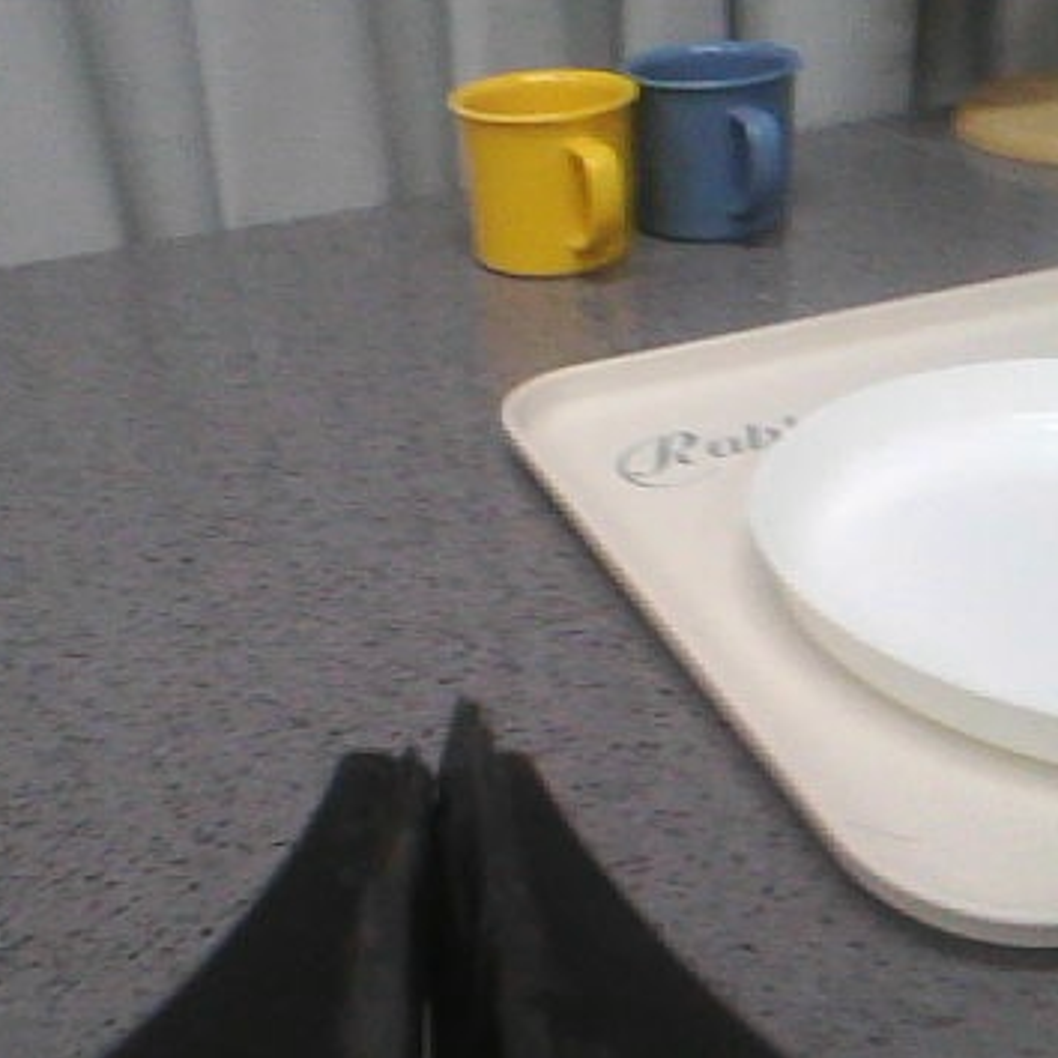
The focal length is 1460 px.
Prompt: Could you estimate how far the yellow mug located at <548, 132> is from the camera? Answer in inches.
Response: 22.6 in

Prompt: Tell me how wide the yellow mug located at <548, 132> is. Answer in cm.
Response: 7.0 cm

